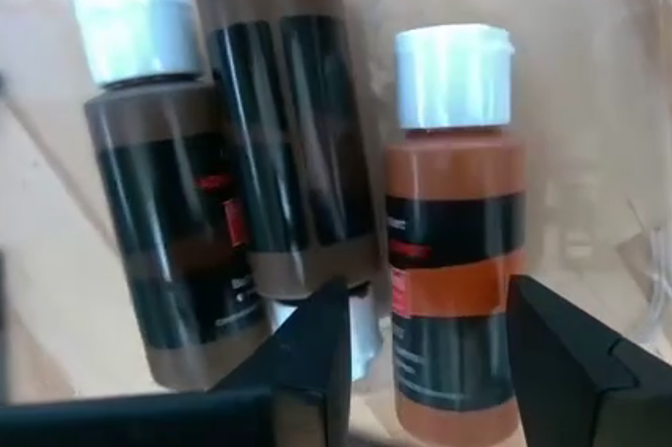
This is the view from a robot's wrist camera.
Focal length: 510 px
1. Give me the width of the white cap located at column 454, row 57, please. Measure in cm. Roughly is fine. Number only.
2
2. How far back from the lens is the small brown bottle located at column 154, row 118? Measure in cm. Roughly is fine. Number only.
10
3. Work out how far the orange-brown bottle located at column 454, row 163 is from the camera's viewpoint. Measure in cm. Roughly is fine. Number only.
10
